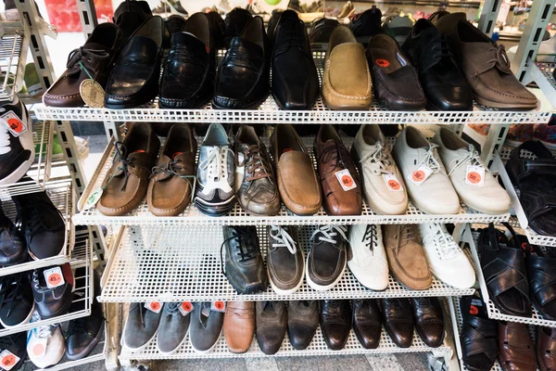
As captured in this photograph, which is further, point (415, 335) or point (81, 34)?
point (81, 34)

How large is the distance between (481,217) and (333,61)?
0.66 meters

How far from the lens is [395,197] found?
1.09 meters

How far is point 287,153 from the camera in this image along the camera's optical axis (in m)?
1.16

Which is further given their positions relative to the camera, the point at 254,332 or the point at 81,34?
the point at 81,34

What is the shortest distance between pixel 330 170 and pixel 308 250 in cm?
37

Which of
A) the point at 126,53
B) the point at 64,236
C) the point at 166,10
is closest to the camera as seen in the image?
the point at 126,53

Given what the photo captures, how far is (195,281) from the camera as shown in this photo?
1.31 meters

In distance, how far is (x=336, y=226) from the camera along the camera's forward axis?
4.29ft

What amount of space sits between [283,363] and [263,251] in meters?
0.50

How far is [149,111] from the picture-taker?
2.95ft

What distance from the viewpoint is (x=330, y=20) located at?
4.46 feet

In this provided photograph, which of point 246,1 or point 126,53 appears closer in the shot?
point 126,53

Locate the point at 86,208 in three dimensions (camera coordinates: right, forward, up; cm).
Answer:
(-56, 105, -7)

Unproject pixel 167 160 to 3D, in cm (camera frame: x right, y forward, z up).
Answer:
(-37, 118, 8)

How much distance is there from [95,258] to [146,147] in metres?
0.86

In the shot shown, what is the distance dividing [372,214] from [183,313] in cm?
84

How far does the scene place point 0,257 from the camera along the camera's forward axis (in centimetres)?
115

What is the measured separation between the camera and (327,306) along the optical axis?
4.69 feet

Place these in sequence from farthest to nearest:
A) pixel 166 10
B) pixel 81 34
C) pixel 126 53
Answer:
1. pixel 81 34
2. pixel 166 10
3. pixel 126 53

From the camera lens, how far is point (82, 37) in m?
2.53

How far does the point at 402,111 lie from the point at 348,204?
31 cm

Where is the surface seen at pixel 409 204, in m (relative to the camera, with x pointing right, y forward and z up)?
(0.42, 1.15, -0.06)
